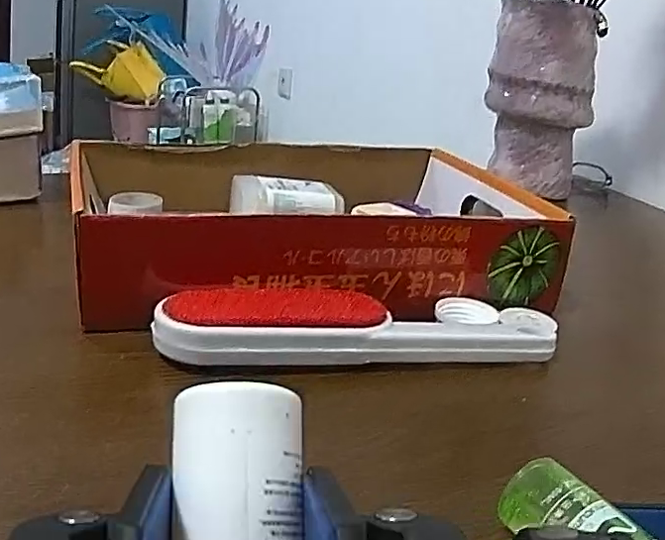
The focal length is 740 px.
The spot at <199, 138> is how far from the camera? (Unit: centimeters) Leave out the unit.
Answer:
222
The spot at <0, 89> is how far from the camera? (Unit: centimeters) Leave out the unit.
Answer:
60
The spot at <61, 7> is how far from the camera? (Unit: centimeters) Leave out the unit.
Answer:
296
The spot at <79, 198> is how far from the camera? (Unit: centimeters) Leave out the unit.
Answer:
41
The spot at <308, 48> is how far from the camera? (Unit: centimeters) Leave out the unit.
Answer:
201
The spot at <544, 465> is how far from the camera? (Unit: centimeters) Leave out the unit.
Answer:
27
